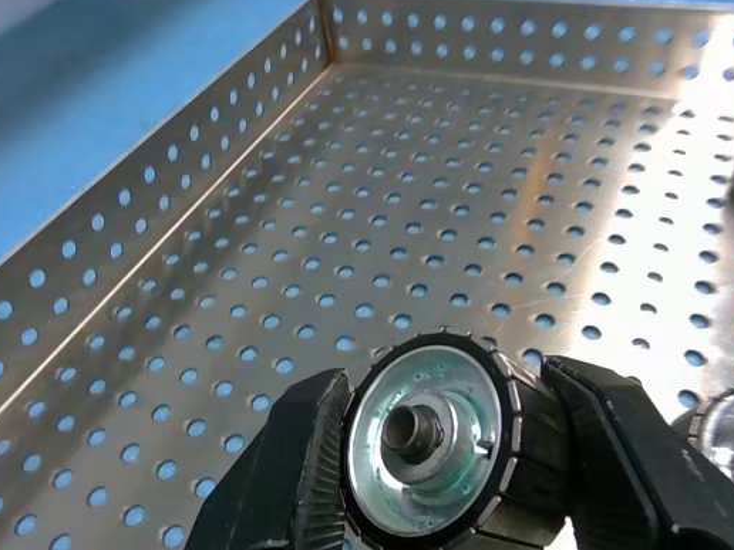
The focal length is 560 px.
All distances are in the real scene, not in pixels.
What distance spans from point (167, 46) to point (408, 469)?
41.2 cm

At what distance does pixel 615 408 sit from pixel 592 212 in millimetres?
168

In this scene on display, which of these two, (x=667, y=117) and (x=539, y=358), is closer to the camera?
(x=539, y=358)

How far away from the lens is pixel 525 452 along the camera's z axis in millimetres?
79

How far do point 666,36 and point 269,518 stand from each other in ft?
0.947

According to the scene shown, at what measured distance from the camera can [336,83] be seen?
0.334 metres

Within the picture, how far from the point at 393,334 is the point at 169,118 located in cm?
14.0

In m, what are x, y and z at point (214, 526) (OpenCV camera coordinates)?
(-0.019, 0.031, 0.067)

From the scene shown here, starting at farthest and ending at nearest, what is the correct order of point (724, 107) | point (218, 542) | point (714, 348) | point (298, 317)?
point (724, 107)
point (298, 317)
point (714, 348)
point (218, 542)

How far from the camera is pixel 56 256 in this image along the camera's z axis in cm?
21.5

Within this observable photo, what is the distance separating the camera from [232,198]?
0.275 m

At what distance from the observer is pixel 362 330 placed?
20.5 cm

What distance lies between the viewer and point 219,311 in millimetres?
224

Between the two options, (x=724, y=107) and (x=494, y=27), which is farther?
(x=494, y=27)

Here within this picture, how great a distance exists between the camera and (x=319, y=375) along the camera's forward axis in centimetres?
10.2

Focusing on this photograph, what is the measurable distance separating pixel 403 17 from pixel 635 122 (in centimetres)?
14.3

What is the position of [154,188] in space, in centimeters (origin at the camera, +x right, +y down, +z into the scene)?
(-9.4, -3.8, 25.0)

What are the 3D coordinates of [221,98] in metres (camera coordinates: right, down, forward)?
(-0.071, -0.085, 0.276)

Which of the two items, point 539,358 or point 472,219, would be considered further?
point 472,219

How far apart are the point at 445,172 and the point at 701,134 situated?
0.387ft

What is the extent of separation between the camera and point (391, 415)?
0.092 metres

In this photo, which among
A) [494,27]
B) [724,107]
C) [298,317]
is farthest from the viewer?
[494,27]

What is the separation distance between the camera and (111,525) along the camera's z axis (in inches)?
6.66
